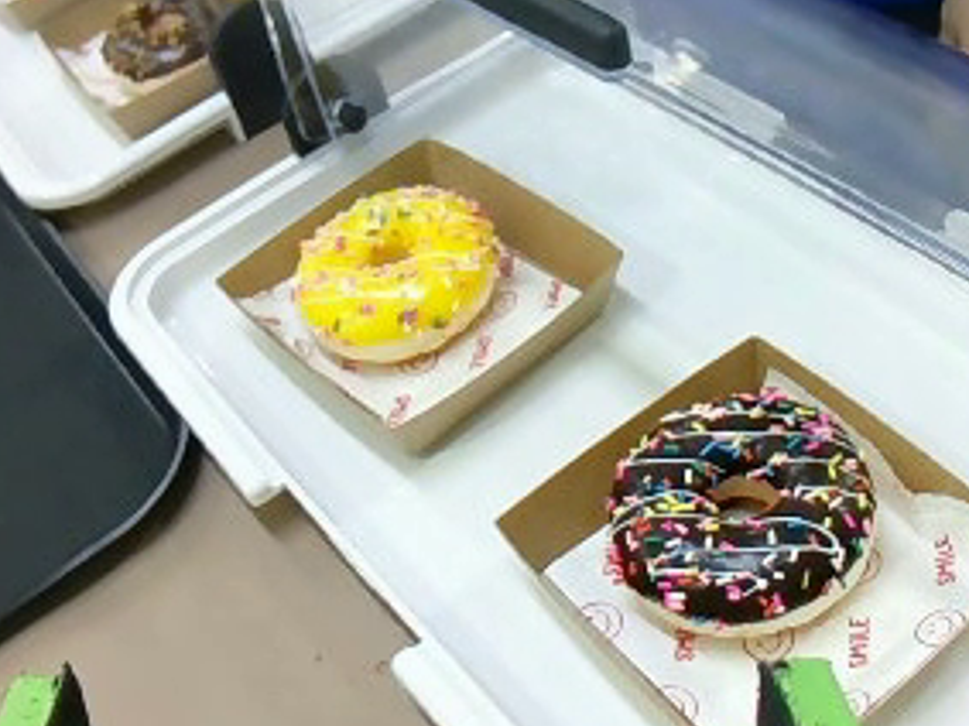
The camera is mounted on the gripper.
Q1. If the image were flipped so that left becomes right, which side of the yellow donut at x=398, y=275 would the dark sprinkled donut at x=741, y=508 be on, left or right?
A1. left

Q2. Would tapping the dark sprinkled donut at x=741, y=508 from the left move it closer to the middle of the image?
A2. no

Q3. Would the yellow donut at x=398, y=275 have a smaller row number than the dark sprinkled donut at x=741, y=508 in an image array where row 0 is the top?
A3. yes

